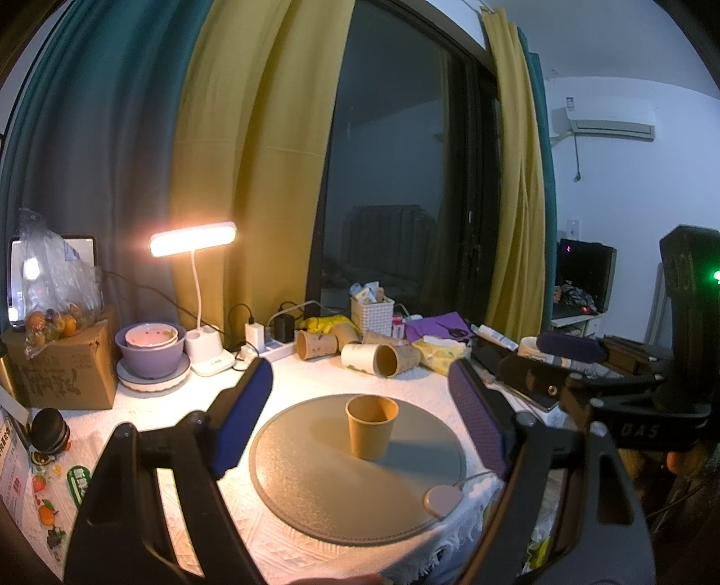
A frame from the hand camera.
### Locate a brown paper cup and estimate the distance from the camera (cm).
371,425, 31.4 cm

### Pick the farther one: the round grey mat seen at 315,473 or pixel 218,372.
pixel 218,372

